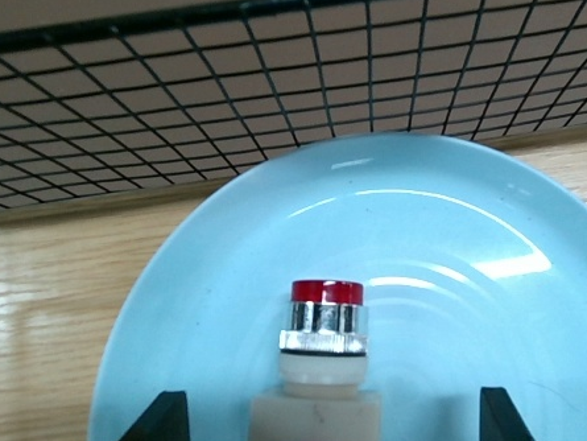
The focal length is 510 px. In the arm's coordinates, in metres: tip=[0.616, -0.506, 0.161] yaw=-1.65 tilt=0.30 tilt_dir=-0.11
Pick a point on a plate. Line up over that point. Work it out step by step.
Plate: pixel (500, 285)
Where the gripper would land: (336, 402)
Offset right in the image ≈ 0.057 m
Offset up in the image ≈ 0.037 m
Image right, in the arm's axes = (cos(yaw), sin(yaw)) = (cos(-1.65), sin(-1.65)) = (-0.079, -0.997)
Image up, in the arm's axes = (-sin(yaw), cos(yaw)) = (0.997, -0.079)
Move = offset right * image right + offset up * image up = 0.057 * (-0.079, -0.997) + 0.037 * (0.997, -0.079) = (0.032, -0.060) m
New position = tip + move = (0.616, -0.506) + (0.032, -0.060) = (0.648, -0.566) m
Length of the move = sqrt(0.032^2 + (-0.060)^2) = 0.068 m
Lined up before the move (within 0.02 m)? 0.068 >= 0.02, so no
